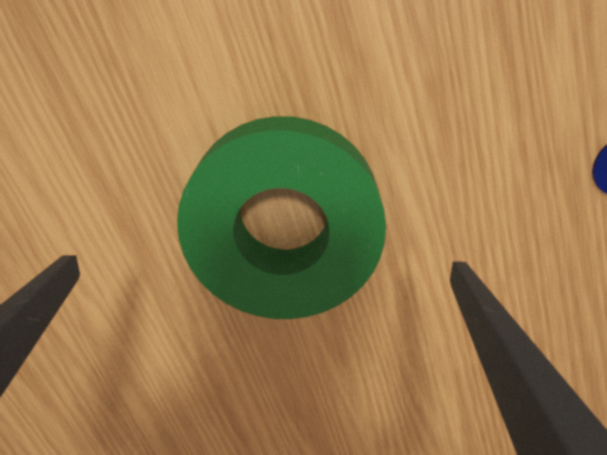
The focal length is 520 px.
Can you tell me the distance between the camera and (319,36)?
0.163 metres

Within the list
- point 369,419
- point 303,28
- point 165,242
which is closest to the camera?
point 303,28

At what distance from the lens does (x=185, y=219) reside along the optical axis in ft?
0.557

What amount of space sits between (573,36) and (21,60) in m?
0.175

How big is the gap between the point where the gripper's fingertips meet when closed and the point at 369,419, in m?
0.136

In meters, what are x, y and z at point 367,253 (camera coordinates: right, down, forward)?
(0.021, 0.009, 0.174)

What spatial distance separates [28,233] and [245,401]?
0.112 meters

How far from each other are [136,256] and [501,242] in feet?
0.451

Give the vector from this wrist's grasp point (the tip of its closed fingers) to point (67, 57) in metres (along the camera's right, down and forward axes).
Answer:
(-0.066, -0.065, 0.041)

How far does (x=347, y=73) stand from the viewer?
16.7cm

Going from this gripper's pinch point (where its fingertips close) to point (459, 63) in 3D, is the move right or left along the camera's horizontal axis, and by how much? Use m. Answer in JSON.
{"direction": "right", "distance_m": 0.059}

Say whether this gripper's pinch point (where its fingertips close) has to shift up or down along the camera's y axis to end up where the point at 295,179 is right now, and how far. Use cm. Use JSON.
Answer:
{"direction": "up", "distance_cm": 2.5}

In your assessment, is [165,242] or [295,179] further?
[165,242]

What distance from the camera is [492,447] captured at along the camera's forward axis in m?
0.238

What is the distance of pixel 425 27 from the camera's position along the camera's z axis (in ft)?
0.528

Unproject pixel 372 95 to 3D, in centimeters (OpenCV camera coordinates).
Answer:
(2.3, -4.3, 17.0)

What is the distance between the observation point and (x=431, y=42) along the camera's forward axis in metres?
0.163

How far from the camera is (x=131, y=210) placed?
0.622ft

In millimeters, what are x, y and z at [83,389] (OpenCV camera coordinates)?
(-96, 71, 227)

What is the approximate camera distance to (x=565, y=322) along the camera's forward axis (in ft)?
0.681

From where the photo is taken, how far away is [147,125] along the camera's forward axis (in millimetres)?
176

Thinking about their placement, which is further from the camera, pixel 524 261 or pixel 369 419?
pixel 369 419

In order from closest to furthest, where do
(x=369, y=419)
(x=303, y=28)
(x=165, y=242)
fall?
1. (x=303, y=28)
2. (x=165, y=242)
3. (x=369, y=419)

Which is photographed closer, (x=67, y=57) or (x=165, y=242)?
(x=67, y=57)

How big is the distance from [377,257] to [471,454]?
0.127m

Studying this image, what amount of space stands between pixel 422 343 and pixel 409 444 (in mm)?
57

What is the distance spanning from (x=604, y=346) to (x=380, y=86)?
0.143 meters
